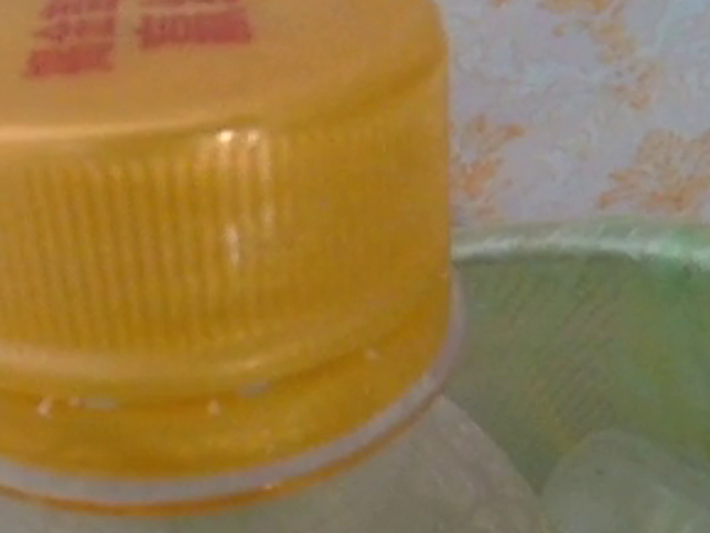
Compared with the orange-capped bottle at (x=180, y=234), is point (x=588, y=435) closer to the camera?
no
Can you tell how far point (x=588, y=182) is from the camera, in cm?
40.9
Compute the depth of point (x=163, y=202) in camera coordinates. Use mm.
58
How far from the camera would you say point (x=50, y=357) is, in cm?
6.1
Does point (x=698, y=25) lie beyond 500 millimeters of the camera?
no
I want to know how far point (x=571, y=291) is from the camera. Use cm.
20.6
